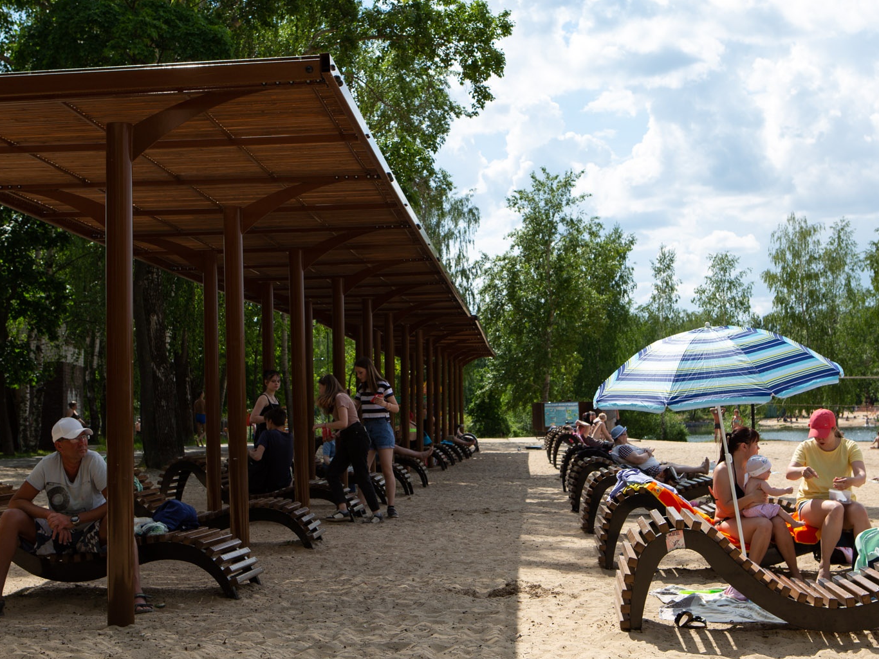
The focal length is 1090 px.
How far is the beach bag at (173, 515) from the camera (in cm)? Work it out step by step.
Endpoints: (151, 517), (197, 517)
Actual size ≈ 31.3 cm
Size in the image = 197 − 151 = 46 px
Depth = focal length × actual size / size in the image = 1090 × 31.3 / 46 = 741.7 cm
